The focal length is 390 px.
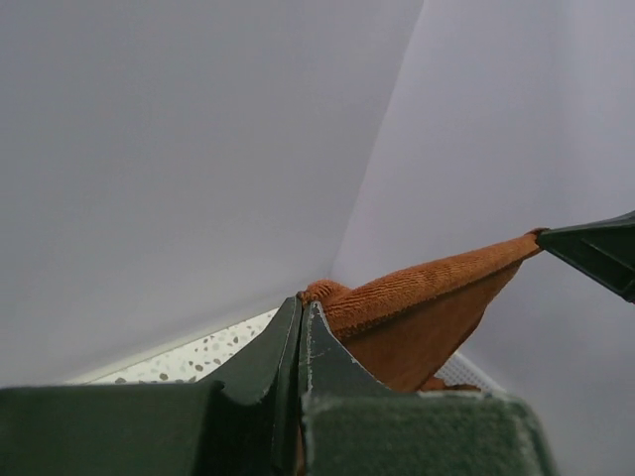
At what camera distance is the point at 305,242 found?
100.4 centimetres

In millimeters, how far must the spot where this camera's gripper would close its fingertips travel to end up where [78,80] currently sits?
494

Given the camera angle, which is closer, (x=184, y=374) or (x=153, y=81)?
(x=153, y=81)

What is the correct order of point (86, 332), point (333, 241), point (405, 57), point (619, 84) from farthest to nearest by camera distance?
point (333, 241)
point (405, 57)
point (86, 332)
point (619, 84)

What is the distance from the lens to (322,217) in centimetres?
99.6

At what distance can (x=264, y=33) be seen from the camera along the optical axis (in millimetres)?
601

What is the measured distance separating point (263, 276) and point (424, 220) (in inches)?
16.37

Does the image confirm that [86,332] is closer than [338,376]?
No

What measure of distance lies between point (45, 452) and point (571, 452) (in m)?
1.006

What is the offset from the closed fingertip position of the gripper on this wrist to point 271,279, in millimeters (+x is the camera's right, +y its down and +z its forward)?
(-127, 73, 849)

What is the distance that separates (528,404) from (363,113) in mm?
731

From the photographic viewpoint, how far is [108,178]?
56.8cm

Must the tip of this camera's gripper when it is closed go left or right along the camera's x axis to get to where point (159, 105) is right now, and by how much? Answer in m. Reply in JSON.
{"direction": "left", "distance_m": 0.231}

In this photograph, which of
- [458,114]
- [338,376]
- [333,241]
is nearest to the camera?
[338,376]

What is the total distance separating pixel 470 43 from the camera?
75.8 cm

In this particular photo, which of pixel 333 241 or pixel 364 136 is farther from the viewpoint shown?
pixel 333 241

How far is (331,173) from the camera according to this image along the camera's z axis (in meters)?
0.915

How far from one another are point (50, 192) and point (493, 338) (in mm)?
871

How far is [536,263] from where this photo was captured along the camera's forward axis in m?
0.763

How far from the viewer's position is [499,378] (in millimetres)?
861

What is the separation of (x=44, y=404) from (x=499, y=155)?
84.9cm

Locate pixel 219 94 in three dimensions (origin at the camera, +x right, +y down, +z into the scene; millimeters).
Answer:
(-165, -233, 612)

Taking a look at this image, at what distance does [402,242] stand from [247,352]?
92.1 centimetres

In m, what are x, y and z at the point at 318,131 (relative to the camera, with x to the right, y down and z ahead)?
(-0.010, -0.230, 0.809)

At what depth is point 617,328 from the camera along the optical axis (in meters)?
0.683

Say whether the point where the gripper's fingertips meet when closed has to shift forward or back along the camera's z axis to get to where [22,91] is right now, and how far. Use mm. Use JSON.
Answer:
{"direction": "forward", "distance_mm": 297}

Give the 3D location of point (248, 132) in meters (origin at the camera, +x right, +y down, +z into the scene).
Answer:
(-0.135, -0.194, 0.690)
